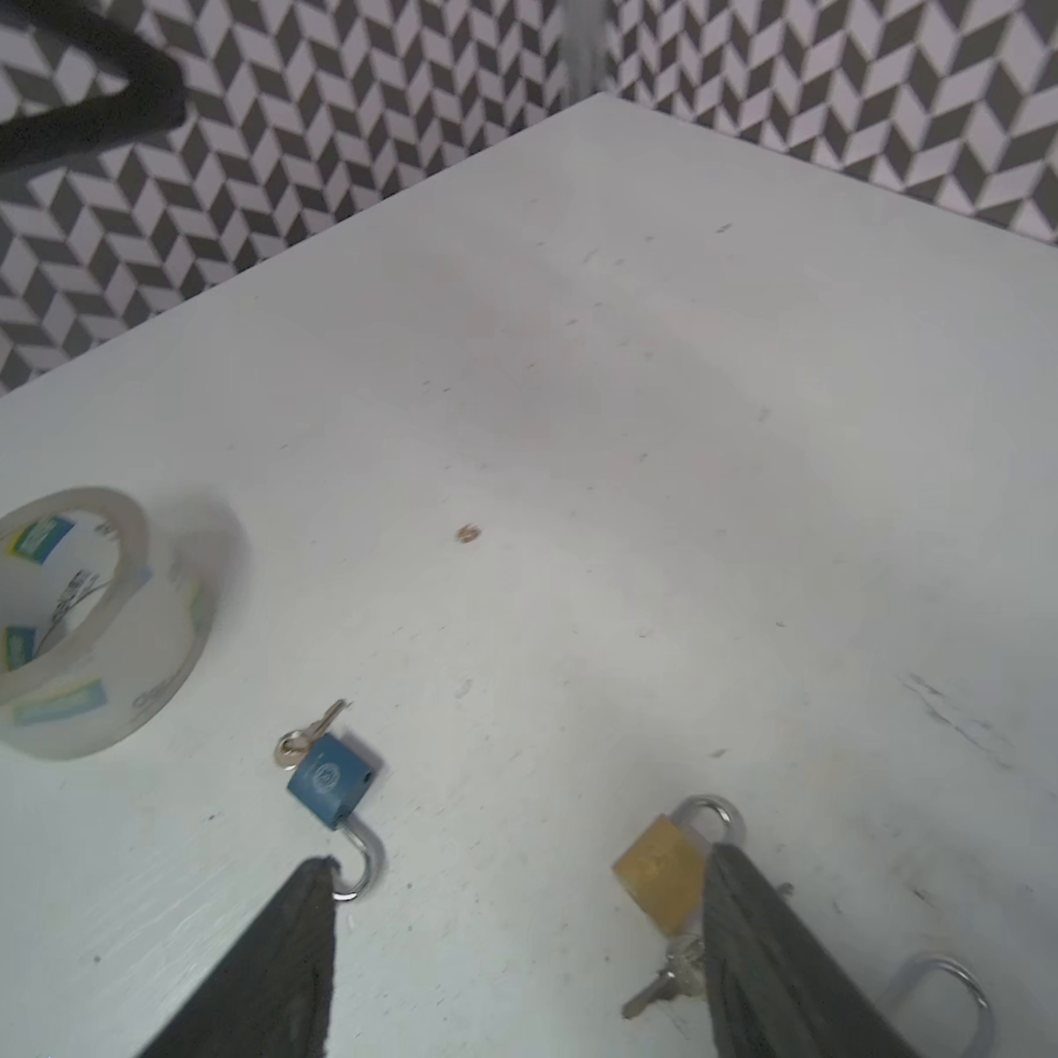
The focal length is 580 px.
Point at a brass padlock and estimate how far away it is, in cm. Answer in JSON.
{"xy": [658, 868], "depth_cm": 18.9}
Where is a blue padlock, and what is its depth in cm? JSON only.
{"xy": [334, 777], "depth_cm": 22.0}
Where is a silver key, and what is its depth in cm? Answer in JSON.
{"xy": [299, 740], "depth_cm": 23.7}
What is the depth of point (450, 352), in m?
0.368
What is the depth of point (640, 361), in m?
0.337
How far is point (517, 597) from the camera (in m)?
0.263
